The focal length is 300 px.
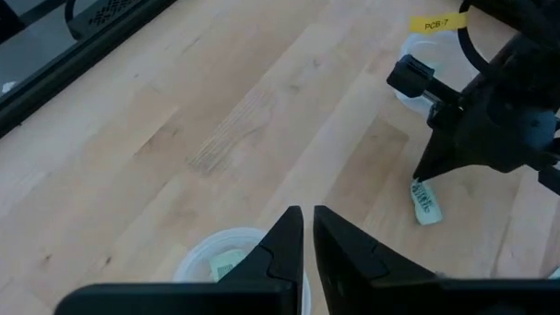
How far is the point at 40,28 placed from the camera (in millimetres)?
1448

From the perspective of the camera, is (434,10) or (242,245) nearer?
(242,245)

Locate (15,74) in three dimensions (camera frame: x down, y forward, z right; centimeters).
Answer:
(-37.7, 133.6, -120.2)

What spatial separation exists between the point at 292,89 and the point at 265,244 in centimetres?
31.7

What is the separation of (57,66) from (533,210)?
566mm

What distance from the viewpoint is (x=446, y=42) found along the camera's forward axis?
0.378 metres

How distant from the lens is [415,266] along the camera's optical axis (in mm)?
63

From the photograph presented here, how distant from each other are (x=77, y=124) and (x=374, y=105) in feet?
1.123

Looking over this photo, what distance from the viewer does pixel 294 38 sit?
15.98 inches

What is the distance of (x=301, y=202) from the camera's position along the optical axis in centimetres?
31.4

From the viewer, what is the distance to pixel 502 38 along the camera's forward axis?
463 millimetres

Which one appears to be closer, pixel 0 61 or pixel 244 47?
pixel 244 47

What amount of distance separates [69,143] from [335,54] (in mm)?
333

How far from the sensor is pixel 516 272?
1.037 ft

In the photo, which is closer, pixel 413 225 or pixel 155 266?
pixel 155 266

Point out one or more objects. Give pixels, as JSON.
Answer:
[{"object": "clear cup", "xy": [206, 257]}]

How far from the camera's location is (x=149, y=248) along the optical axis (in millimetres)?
276

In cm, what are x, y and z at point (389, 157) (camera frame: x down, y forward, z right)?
(0.0, 35.2, 12.9)
